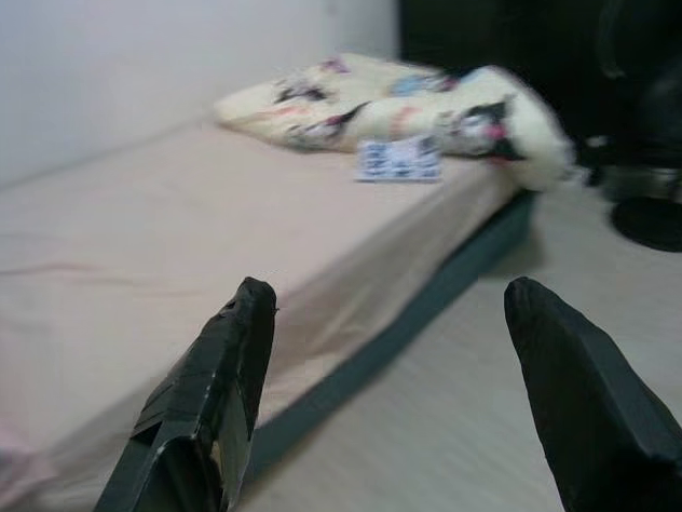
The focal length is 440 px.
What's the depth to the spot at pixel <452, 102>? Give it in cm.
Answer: ~113.1 cm
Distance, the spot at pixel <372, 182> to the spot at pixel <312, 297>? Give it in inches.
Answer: ~14.0 in
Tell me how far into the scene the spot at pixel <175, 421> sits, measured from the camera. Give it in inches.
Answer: ~2.5 in
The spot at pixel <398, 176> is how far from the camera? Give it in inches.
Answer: ~41.3 in
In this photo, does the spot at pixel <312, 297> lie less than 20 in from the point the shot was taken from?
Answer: no
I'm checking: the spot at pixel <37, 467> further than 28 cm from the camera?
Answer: yes
